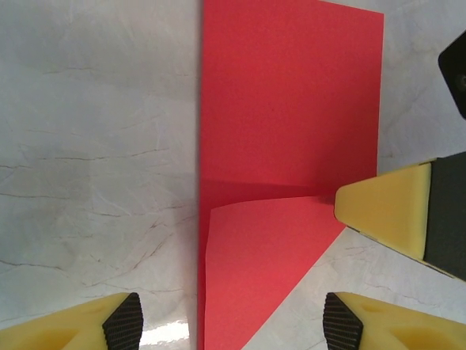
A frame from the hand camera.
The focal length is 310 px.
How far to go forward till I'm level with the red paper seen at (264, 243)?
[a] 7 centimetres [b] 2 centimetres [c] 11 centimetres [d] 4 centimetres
a
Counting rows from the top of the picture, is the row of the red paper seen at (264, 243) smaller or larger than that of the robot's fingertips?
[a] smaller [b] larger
a
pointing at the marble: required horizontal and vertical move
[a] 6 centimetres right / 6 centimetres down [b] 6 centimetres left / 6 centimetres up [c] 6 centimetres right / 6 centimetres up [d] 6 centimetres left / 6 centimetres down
b
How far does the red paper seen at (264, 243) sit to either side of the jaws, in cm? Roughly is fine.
2 centimetres right
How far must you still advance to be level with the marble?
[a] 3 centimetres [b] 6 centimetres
b
